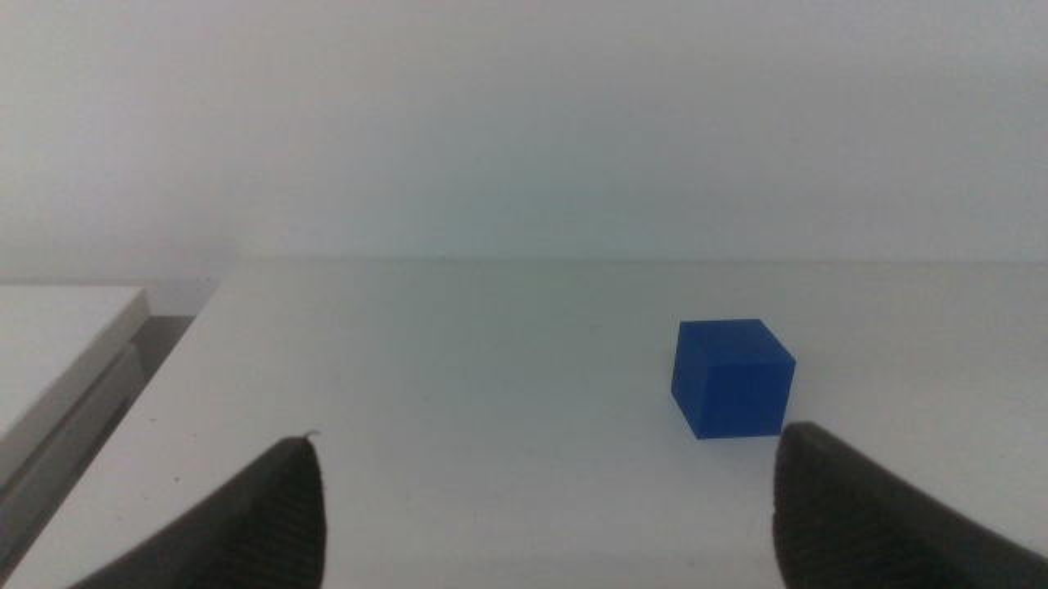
<question>Exceeds 2.9 centimeters in width: the blue cube? Return a boolean.</question>
<answer>True</answer>
<question>What's the z-distance of the blue cube from the camera (centimeters)?</question>
<answer>41.3 centimeters</answer>
